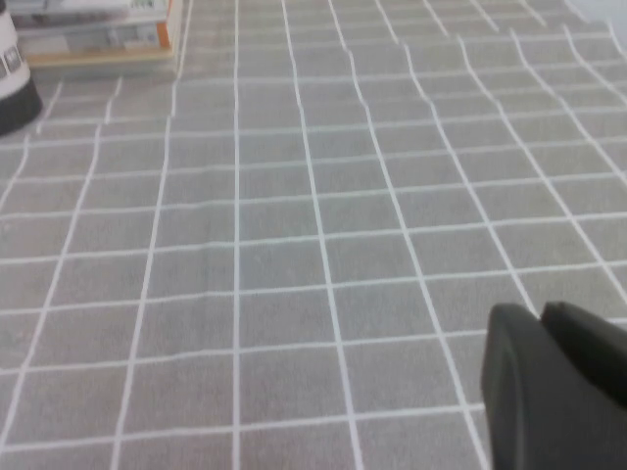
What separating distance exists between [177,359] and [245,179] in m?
0.152

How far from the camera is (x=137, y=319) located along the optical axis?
311mm

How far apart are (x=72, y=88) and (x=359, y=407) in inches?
15.25

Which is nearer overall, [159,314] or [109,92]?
[159,314]

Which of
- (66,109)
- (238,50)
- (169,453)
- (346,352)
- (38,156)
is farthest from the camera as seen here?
(238,50)

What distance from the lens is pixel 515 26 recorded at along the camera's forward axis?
580mm

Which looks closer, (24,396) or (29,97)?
(24,396)

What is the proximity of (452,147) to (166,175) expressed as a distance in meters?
0.203

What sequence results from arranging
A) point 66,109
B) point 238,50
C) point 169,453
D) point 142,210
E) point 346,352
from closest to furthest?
point 169,453 → point 346,352 → point 142,210 → point 66,109 → point 238,50

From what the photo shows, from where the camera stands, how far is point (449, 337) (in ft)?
0.972

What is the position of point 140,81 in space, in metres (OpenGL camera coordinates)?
(-0.143, 0.139, -0.515)

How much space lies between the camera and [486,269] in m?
0.332

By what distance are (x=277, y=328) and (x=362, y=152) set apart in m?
0.172

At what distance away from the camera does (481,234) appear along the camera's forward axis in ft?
1.164

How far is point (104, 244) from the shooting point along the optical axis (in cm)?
35.7

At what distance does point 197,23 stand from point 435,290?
426 mm

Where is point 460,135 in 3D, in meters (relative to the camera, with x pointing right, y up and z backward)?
(0.114, 0.078, -0.438)

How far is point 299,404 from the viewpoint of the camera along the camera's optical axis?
269 mm

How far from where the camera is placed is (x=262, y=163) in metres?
0.417

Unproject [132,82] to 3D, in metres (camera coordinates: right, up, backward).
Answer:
(-0.149, 0.137, -0.514)

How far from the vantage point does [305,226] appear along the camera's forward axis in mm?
364

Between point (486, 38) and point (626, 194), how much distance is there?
9.68 inches
